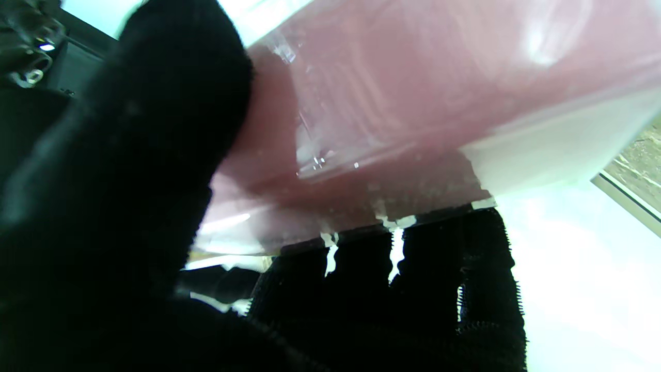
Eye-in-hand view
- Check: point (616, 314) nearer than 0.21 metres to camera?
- no
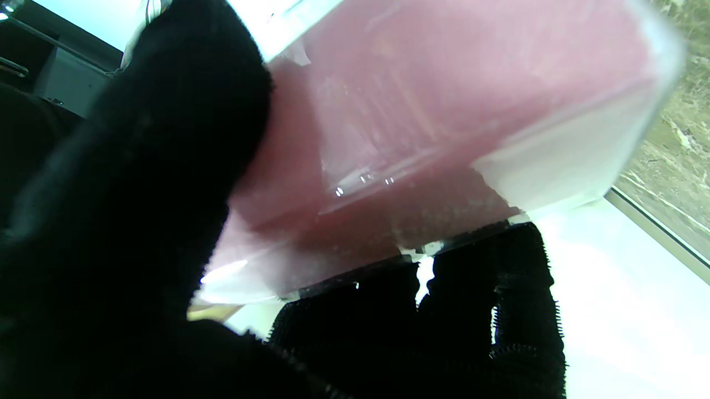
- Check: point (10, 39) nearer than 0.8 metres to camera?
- no
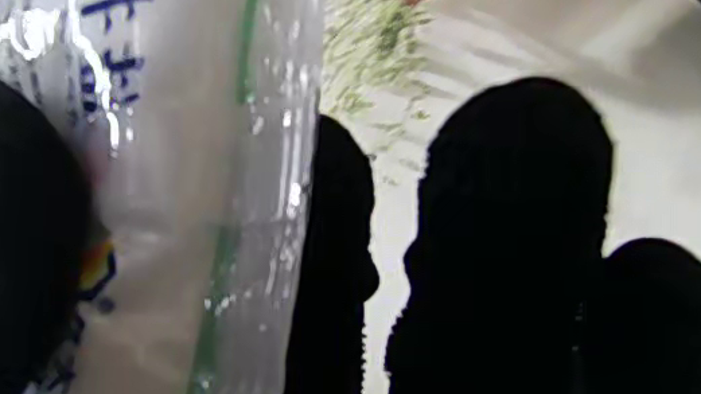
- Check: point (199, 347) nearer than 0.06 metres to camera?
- no
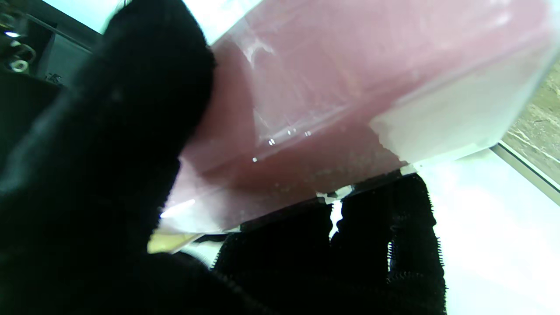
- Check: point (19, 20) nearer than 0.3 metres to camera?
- yes
